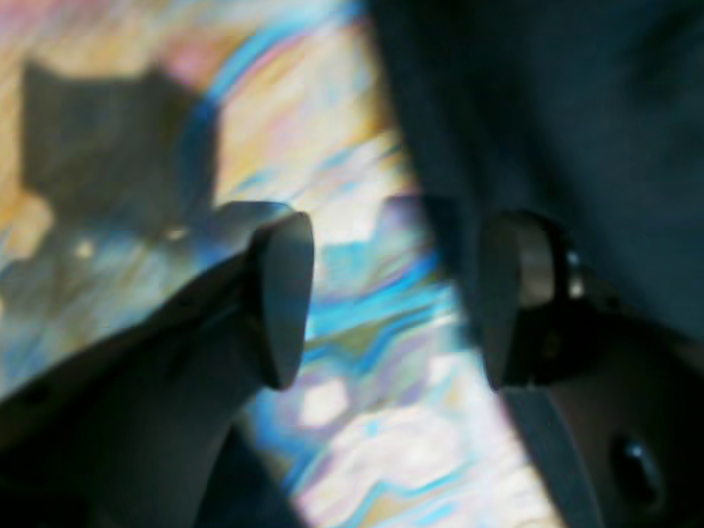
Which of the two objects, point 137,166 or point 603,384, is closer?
point 603,384

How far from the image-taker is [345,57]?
0.132 meters

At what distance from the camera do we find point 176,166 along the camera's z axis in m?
0.129

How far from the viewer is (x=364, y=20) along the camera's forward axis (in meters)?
0.131

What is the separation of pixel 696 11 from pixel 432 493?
0.229 metres

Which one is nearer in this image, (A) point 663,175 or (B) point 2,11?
(B) point 2,11

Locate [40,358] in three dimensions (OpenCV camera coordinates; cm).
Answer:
(-8.9, 2.7, 13.2)

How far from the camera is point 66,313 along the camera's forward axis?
131mm

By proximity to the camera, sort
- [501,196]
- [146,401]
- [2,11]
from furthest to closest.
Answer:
1. [501,196]
2. [2,11]
3. [146,401]

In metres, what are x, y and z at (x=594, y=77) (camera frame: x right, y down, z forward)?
(0.095, -0.074, 0.150)

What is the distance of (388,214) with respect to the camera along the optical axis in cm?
14.2

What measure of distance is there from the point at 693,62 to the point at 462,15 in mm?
109

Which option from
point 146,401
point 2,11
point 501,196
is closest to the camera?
point 146,401

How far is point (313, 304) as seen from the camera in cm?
14.3

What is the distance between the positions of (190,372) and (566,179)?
14.7 cm

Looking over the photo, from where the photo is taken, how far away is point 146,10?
12.2 centimetres

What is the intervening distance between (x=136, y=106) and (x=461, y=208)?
105 mm

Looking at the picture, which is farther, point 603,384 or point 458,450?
point 458,450

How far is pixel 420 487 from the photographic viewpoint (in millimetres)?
163

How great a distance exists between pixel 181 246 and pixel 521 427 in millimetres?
148

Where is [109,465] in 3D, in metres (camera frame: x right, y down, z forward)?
(-0.032, 0.027, 0.060)

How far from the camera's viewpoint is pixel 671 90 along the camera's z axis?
0.156 meters

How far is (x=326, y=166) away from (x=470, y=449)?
4.92 inches
